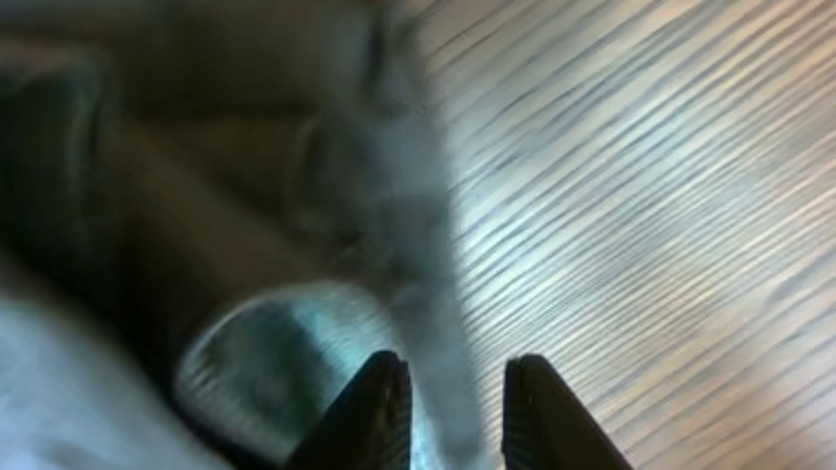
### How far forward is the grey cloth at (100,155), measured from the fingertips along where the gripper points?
approx. 0.065 meters

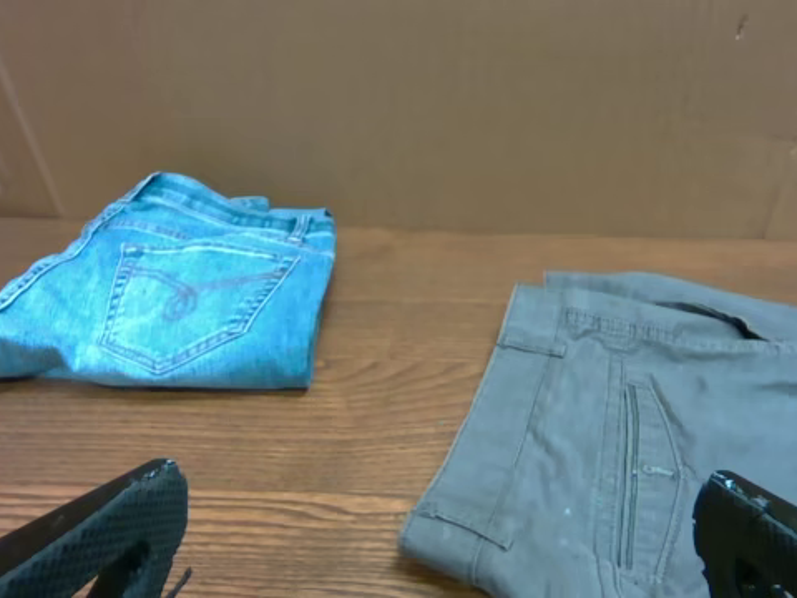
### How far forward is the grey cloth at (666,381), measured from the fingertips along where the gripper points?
approx. 0.257 meters

